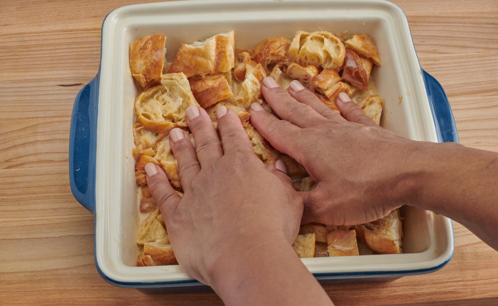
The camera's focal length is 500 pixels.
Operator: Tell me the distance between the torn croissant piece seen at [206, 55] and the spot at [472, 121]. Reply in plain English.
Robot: A straight line from the torn croissant piece seen at [206, 55] to the spot at [472, 121] would be 10.5 inches long.
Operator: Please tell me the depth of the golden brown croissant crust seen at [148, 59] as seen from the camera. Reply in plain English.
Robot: The golden brown croissant crust seen at [148, 59] appears at a camera distance of 16.9 inches.
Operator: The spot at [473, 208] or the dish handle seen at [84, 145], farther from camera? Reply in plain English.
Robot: Looking at the spot at [473, 208] and the dish handle seen at [84, 145], the one further back is the dish handle seen at [84, 145].
